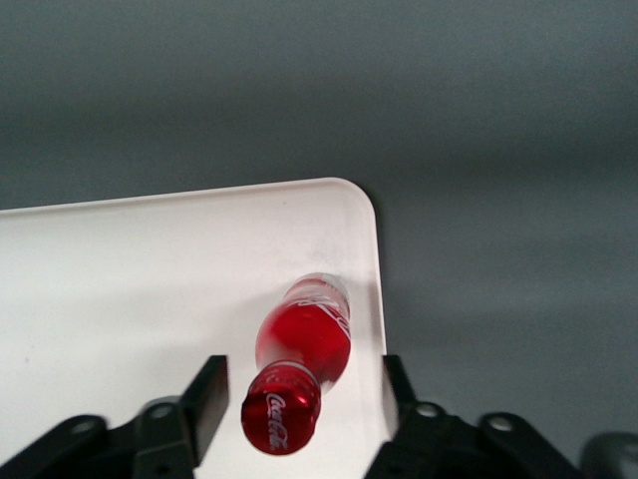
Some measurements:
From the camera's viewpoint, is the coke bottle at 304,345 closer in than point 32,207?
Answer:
yes
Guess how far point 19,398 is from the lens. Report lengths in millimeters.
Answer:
329 mm
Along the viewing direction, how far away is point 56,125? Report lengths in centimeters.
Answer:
31.6 cm
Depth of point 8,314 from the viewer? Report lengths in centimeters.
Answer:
32.6 cm
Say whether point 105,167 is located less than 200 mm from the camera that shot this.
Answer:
no
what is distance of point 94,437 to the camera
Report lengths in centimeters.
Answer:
9.6 cm
